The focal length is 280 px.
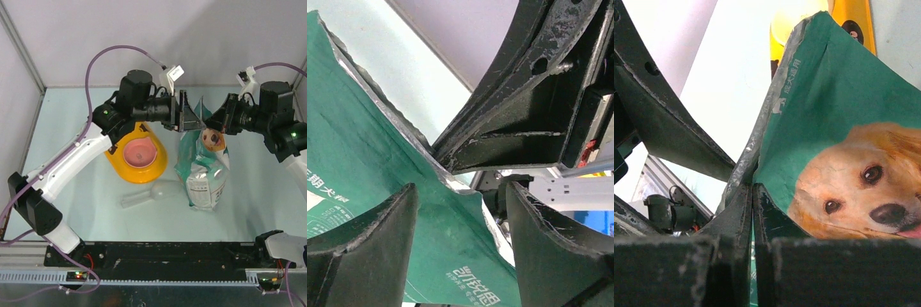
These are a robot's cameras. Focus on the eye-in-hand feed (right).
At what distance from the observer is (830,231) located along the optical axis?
18.3 centimetres

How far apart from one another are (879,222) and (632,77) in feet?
0.57

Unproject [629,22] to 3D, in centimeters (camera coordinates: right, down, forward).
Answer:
(-7.6, -7.2, 14.6)

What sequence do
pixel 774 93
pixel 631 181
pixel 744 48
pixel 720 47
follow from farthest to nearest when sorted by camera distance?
pixel 631 181
pixel 720 47
pixel 744 48
pixel 774 93

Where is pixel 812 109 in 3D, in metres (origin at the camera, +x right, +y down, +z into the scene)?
(0.025, -0.024, 0.155)

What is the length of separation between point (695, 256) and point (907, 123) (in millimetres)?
172

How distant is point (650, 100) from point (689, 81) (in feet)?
2.28

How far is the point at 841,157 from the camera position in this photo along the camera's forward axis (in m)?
0.17

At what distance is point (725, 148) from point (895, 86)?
52.4 cm

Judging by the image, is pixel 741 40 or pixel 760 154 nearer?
pixel 760 154

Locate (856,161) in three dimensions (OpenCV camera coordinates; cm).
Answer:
(5.5, 0.5, 17.5)

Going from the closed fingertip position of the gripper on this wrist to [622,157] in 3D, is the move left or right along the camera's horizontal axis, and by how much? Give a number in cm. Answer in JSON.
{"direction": "left", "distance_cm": 8.7}

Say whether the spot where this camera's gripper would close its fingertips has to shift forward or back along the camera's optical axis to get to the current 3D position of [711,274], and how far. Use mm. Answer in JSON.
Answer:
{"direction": "back", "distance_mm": 112}

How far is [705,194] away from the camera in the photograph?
67.9 centimetres

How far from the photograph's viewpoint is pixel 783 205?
0.562 feet

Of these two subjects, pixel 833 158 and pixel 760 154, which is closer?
pixel 760 154

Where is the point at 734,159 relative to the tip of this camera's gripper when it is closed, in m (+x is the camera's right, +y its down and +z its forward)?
(-0.068, -0.004, 0.484)

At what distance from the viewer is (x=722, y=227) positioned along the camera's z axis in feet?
0.28

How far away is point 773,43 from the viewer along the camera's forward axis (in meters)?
0.56

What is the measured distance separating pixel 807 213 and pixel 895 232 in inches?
2.41

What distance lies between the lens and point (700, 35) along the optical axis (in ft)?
2.72

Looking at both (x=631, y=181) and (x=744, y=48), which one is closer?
(x=744, y=48)

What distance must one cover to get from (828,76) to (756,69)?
20.01 inches

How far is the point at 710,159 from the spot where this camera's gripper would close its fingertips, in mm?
32

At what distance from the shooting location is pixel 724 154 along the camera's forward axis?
0.16m

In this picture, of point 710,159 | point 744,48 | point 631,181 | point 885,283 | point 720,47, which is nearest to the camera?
point 885,283

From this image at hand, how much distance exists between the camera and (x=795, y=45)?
0.432 feet
